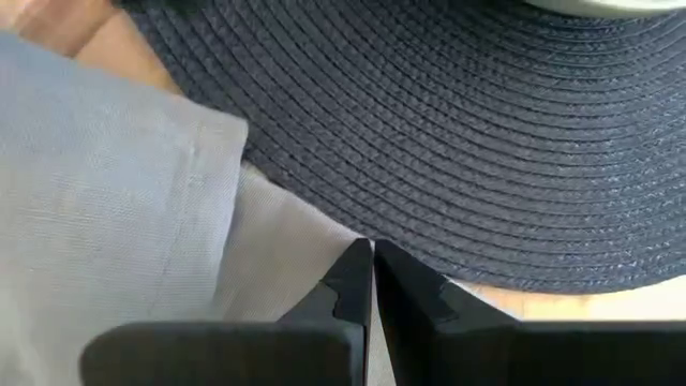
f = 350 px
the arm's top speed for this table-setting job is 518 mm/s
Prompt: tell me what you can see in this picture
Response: a black gripper is over a pale grey cloth next to a dark round woven mat on a wooden surface, with the pale rim of a dish at the top right.

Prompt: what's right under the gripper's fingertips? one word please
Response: cloth

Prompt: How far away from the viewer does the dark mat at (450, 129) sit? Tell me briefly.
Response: Around 129 mm.

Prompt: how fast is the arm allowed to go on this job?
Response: up to 518 mm/s

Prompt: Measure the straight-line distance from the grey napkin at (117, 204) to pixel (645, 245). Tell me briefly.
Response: About 199 mm apart.

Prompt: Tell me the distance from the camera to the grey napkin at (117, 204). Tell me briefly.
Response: Roughly 102 mm from the viewpoint.

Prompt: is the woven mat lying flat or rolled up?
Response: the woven mat is lying flat.

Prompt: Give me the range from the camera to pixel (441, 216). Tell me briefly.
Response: Estimated at 127 mm.

